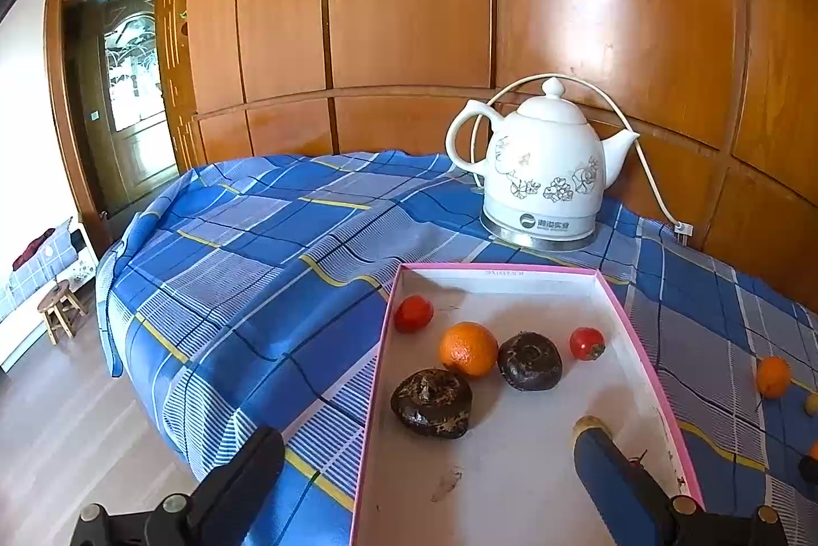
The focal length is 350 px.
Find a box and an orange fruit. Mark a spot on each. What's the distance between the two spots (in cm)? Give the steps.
Box: pixel (381, 387), depth ≈ 21.6 cm
Orange fruit: pixel (469, 349), depth ≈ 22.2 cm
Gap across the image ≈ 6.0 cm
Depth gap = 22.2 − 21.6 = 0.6 cm
Total distance = √(gap across the image² + depth gap²) = √(6.0² + 0.6²) = 6.0 cm
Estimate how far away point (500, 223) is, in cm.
39.8
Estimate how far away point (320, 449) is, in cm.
20.1
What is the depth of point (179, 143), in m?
1.763
